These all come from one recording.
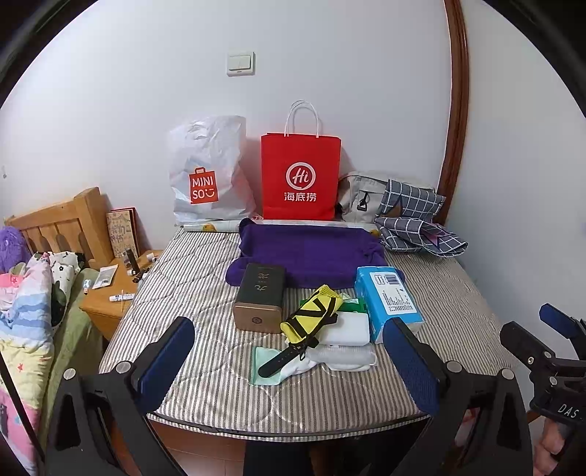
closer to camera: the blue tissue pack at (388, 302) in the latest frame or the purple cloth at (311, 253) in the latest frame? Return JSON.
{"estimate": "blue tissue pack"}

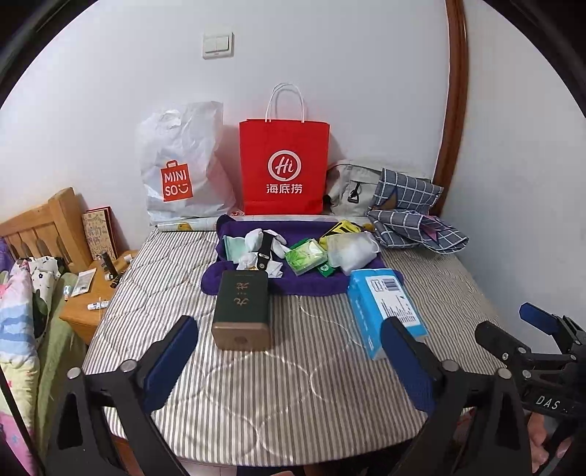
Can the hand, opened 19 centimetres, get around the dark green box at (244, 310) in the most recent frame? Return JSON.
{"estimate": true}

